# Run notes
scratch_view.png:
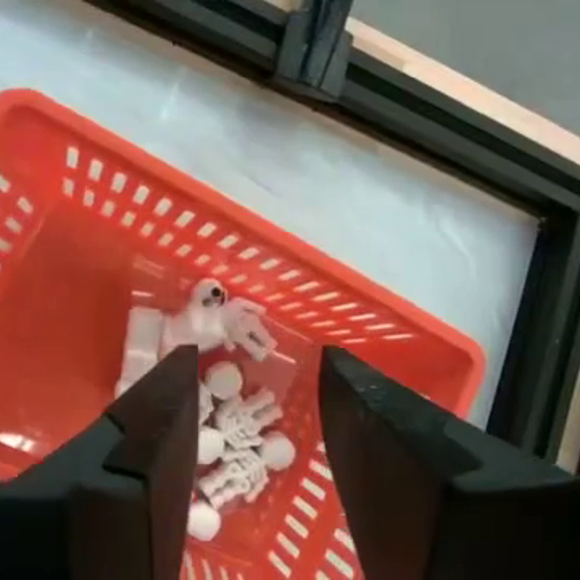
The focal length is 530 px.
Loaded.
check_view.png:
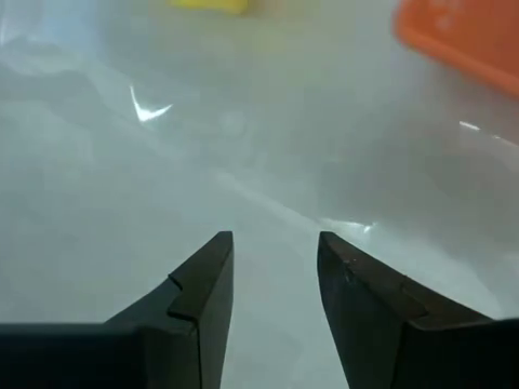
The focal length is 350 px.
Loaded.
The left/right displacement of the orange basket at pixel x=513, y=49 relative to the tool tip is 9.8 cm right.
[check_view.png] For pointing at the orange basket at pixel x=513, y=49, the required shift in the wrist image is up.
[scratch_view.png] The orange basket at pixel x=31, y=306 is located 9.9 cm from the end effector's fingertips.
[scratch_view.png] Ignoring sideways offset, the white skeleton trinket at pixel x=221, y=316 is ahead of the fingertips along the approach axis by 6.5 cm.
